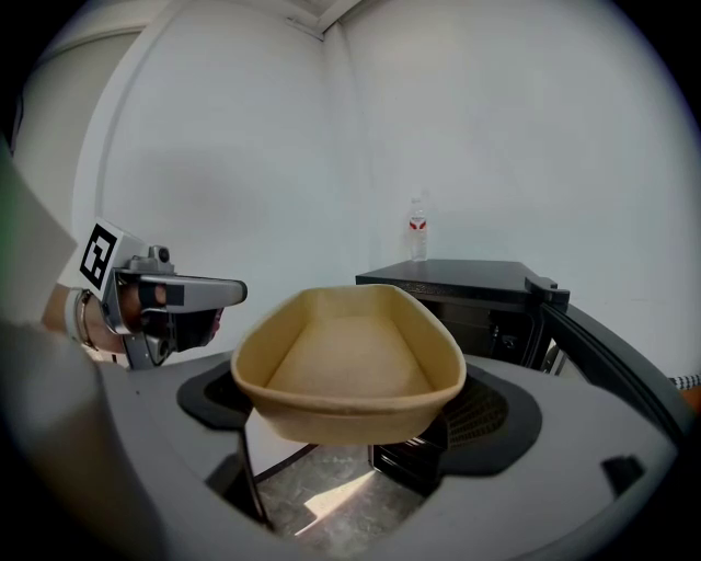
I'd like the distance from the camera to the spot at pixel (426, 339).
around 10.4 cm
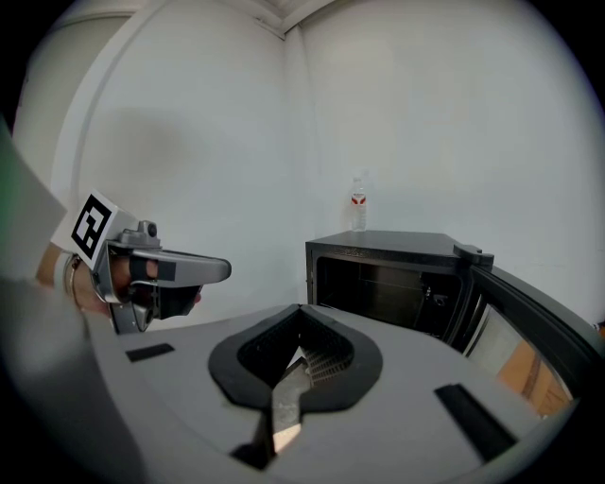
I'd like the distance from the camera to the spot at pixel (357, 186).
around 53.3 cm
